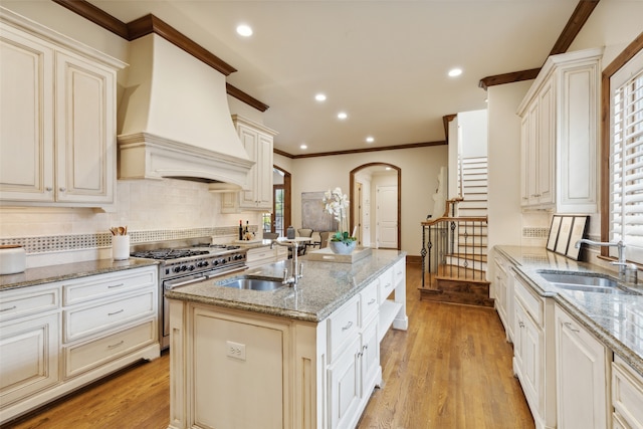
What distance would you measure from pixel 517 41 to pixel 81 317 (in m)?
4.53

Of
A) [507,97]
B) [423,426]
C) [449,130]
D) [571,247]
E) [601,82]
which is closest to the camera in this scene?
[423,426]

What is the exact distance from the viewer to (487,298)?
4074 mm

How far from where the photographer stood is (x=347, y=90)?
4180 millimetres

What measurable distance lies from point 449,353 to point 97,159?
351 centimetres

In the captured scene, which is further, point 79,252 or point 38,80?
point 79,252

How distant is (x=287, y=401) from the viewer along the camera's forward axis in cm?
136

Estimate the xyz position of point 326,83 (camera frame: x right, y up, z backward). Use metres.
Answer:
(0.06, 1.73, -3.95)

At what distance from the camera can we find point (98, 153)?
2422mm

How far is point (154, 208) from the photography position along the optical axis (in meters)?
3.24

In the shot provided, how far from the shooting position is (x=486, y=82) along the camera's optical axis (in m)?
3.84

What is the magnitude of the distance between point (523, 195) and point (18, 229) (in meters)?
4.84

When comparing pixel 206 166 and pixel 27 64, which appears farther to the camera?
pixel 206 166

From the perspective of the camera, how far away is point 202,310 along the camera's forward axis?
157cm

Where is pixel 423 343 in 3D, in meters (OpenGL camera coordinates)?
(1.04, -1.31, -3.04)

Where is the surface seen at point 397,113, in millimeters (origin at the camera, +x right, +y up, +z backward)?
(1295, 1732, -5102)

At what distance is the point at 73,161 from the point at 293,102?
3082mm

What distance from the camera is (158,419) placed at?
1.90 metres

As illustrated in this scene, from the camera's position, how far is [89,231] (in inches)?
104

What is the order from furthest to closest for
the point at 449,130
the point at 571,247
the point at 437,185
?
the point at 437,185
the point at 449,130
the point at 571,247

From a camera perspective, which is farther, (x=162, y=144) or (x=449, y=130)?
(x=449, y=130)

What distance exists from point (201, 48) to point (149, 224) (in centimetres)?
193

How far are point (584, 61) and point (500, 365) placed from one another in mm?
2567
